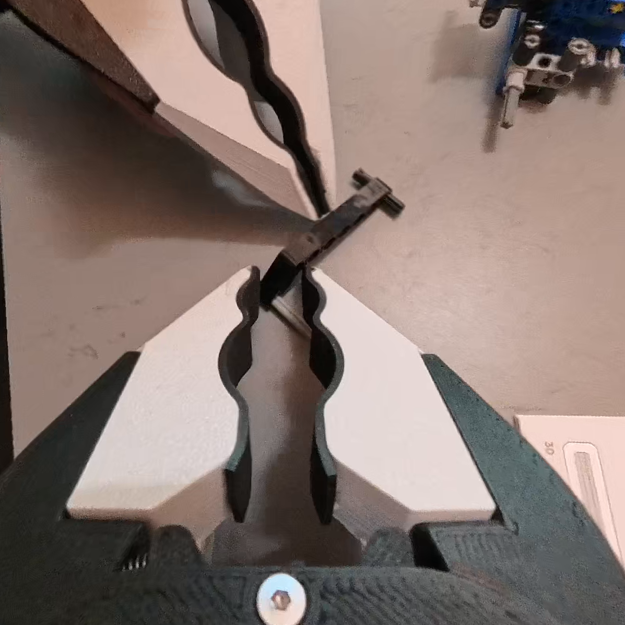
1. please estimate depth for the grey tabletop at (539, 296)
15.8cm
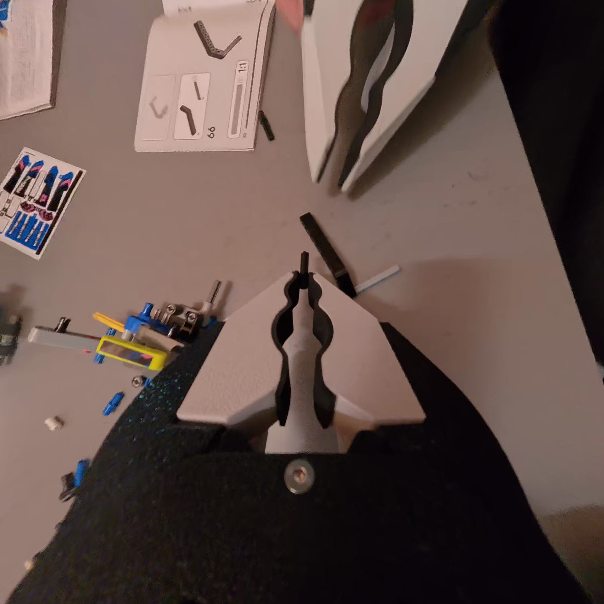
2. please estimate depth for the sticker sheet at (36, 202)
22.1cm
